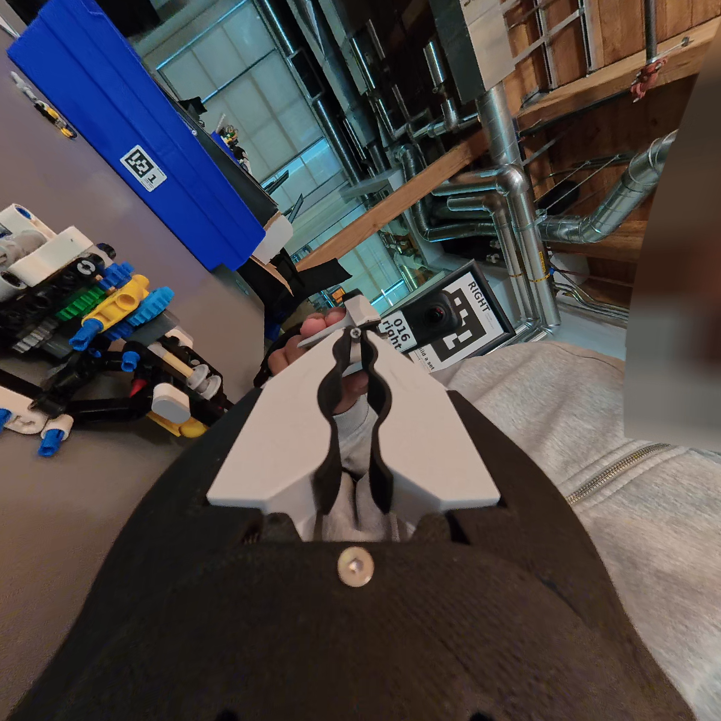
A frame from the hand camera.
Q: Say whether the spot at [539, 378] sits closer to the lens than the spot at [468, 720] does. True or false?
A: false
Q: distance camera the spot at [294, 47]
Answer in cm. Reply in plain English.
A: 496 centimeters.
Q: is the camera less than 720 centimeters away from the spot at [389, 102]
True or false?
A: true
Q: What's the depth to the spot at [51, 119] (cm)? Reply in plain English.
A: The spot at [51, 119] sits about 29 centimeters away.
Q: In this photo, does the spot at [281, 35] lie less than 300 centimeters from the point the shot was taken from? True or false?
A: false
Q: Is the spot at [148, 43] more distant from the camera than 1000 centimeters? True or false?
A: false
